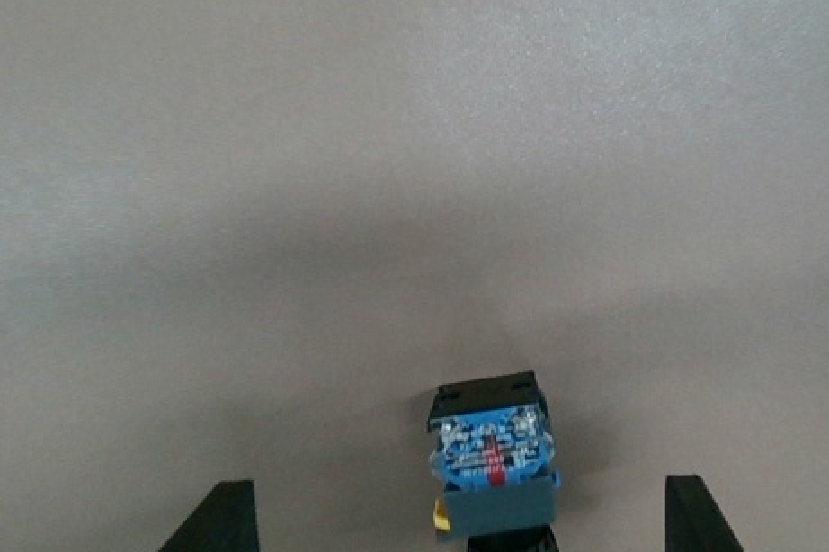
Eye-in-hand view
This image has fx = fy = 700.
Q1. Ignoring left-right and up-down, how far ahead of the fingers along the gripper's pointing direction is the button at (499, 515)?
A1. 3.3 cm

